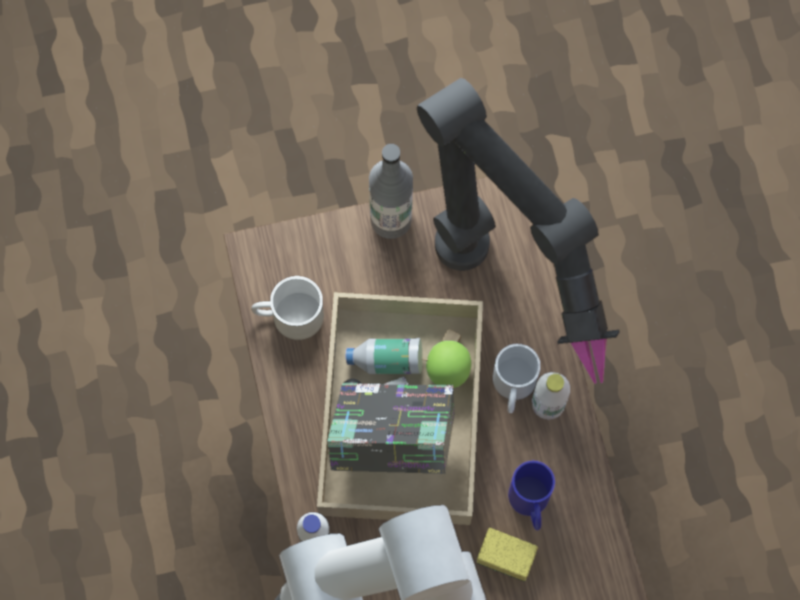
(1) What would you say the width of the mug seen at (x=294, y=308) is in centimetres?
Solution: 10 cm wide.
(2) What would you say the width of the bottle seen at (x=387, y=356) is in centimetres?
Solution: 6 cm wide.
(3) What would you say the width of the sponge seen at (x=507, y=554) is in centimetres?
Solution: 6 cm wide.
